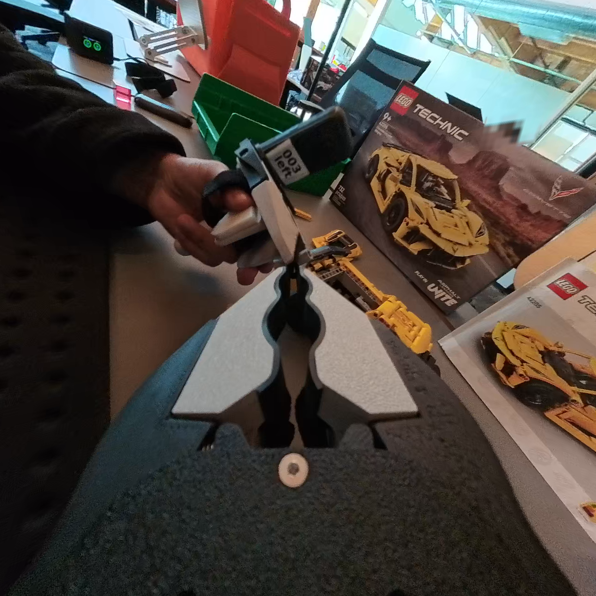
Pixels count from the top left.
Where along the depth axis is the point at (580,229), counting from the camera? roughly 34.4 centimetres
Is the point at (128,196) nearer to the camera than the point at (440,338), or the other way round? the point at (128,196)
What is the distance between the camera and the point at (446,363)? roughly 37.9 centimetres
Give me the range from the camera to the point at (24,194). roughly 22.5 centimetres
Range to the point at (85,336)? roughly 17.2 centimetres
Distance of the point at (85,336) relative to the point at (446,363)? roughly 43.1 centimetres
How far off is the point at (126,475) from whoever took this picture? roughly 5.2 centimetres
